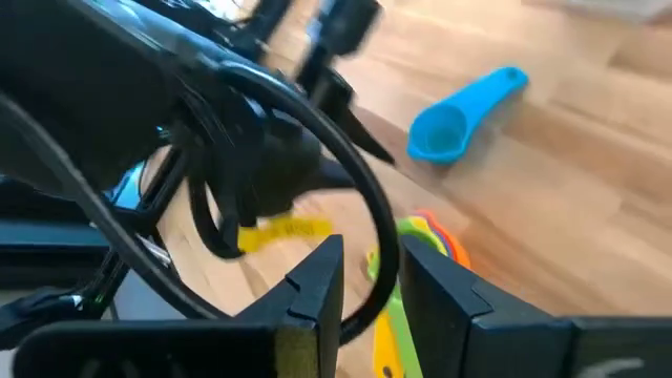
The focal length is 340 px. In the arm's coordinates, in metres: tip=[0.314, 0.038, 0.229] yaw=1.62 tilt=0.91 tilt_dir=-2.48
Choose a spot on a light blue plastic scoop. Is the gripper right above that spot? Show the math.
Light blue plastic scoop: at (459, 112)
Spot straight below the gripper: (522, 288)
Offset right in the image ≈ -0.027 m
Offset up in the image ≈ 0.172 m
Image right, in the arm's axes = (cos(yaw), sin(yaw)) = (cos(1.62), sin(1.62)) = (-0.049, 0.999)
Image up, in the arm's axes = (-sin(yaw), cos(yaw)) = (-0.999, -0.049)
Move = offset right × image right + offset up × image up = -0.027 × (-0.049, 0.999) + 0.172 × (-0.999, -0.049) = (-0.171, -0.035) m
Goal = tip + move = (0.314, 0.038) + (-0.171, -0.035) = (0.143, 0.003) m
Distance to move = √((-0.171)² + (-0.035)²) = 0.175 m
Lined up (within 0.02 m)? 0.175 ≥ 0.02, so no
